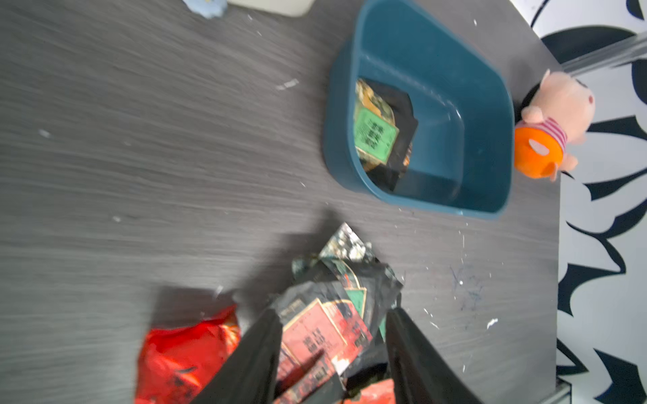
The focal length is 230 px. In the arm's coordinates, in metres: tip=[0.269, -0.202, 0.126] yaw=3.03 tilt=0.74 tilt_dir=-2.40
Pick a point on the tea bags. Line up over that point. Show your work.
Tea bags: at (344, 280)
Spot straight below the gripper: (260, 268)
Offset right in the picture ≈ 0.061 m
Offset up in the picture ≈ -0.009 m
Picture right, in the arm's axes = (cos(yaw), sin(yaw)) = (cos(3.03), sin(3.03)) = (-0.994, 0.111)
Picture up, in the arm's axes = (-sin(yaw), cos(yaw)) = (-0.111, -0.994)
Move = offset right × picture right + offset up × picture up = 0.061 × (-0.994, 0.111) + (-0.009) × (-0.111, -0.994) = (-0.060, 0.016) m
New position = tip + move = (0.269, -0.202) + (-0.060, 0.016) = (0.209, -0.186) m
Distance to move = √((-0.060)² + 0.016²) = 0.062 m
Lined up before moving (within 0.02 m)? 0.062 ≥ 0.02, so no
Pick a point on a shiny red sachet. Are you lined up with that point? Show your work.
Shiny red sachet: at (182, 352)
Spot straight below the gripper: (260, 268)
Offset right in the picture ≈ -0.052 m
Offset up in the picture ≈ -0.035 m
Picture right, in the arm's axes = (cos(yaw), sin(yaw)) = (cos(3.03), sin(3.03)) = (-0.994, 0.111)
Picture up, in the arm's axes = (-sin(yaw), cos(yaw)) = (-0.111, -0.994)
Move = offset right × picture right + offset up × picture up = -0.052 × (-0.994, 0.111) + (-0.035) × (-0.111, -0.994) = (0.056, 0.029) m
New position = tip + move = (0.269, -0.202) + (0.056, 0.029) = (0.325, -0.173) m
Distance to move = √(0.056² + 0.029²) = 0.063 m
Lined up (within 0.02 m)? 0.063 ≥ 0.02, so no
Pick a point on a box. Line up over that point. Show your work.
Box: at (491, 115)
Spot straight below the gripper: (260, 268)
Offset right in the picture ≈ 0.277 m
Offset up in the picture ≈ 0.160 m
Picture right, in the arm's axes = (cos(yaw), sin(yaw)) = (cos(3.03), sin(3.03)) = (-0.994, 0.111)
Picture up, in the arm's axes = (-sin(yaw), cos(yaw)) = (-0.111, -0.994)
Move = offset right × picture right + offset up × picture up = 0.277 × (-0.994, 0.111) + 0.160 × (-0.111, -0.994) = (-0.293, -0.128) m
New position = tip + move = (0.269, -0.202) + (-0.293, -0.128) = (-0.024, -0.330) m
Distance to move = √((-0.293)² + (-0.128)²) = 0.320 m
Lined up before moving (within 0.02 m)? 0.320 ≥ 0.02, so no
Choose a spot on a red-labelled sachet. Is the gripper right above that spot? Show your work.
Red-labelled sachet: at (315, 339)
Spot straight below the gripper: (260, 268)
Offset right in the picture ≈ 0.036 m
Offset up in the picture ≈ -0.048 m
Picture right, in the arm's axes = (cos(yaw), sin(yaw)) = (cos(3.03), sin(3.03)) = (-0.994, 0.111)
Picture up, in the arm's axes = (-sin(yaw), cos(yaw)) = (-0.111, -0.994)
Move = offset right × picture right + offset up × picture up = 0.036 × (-0.994, 0.111) + (-0.048) × (-0.111, -0.994) = (-0.030, 0.052) m
New position = tip + move = (0.269, -0.202) + (-0.030, 0.052) = (0.239, -0.150) m
Distance to move = √((-0.030)² + 0.052²) = 0.060 m
Lined up (within 0.02 m)? 0.060 ≥ 0.02, so no
